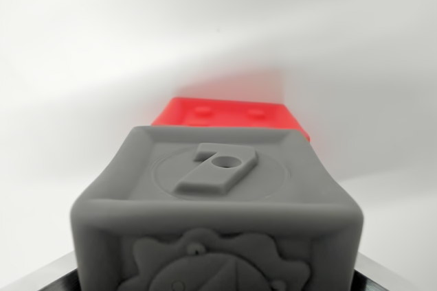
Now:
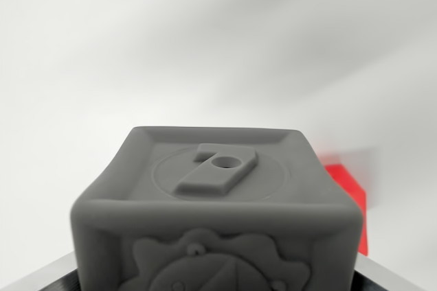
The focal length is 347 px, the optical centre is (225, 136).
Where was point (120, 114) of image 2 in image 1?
out of view
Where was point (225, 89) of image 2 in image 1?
out of view
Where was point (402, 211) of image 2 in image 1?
[367, 209]
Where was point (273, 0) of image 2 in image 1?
out of view
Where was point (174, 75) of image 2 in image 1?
out of view
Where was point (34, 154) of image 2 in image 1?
out of view
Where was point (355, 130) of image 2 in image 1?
[319, 45]
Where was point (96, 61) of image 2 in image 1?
out of view
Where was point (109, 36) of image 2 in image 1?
out of view
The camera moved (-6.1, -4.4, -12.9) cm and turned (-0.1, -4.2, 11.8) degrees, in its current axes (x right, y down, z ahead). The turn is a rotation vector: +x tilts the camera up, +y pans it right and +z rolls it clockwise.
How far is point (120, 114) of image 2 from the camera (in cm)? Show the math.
Match in image 1: out of view, so can't triangulate
Depth by eye ~ 28.0 cm
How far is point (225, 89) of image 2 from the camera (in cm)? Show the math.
Match in image 1: out of view, so can't triangulate
Depth by eye ~ 27.2 cm
